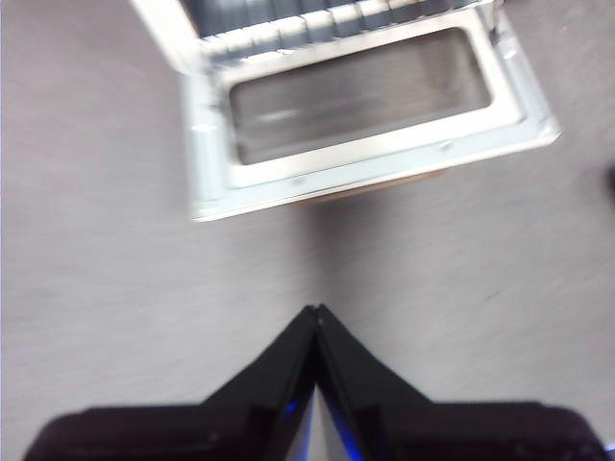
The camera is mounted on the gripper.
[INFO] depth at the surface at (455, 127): 36 centimetres
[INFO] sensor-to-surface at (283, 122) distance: 42 centimetres
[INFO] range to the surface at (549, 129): 34 centimetres
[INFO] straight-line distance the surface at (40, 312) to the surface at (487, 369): 39 centimetres
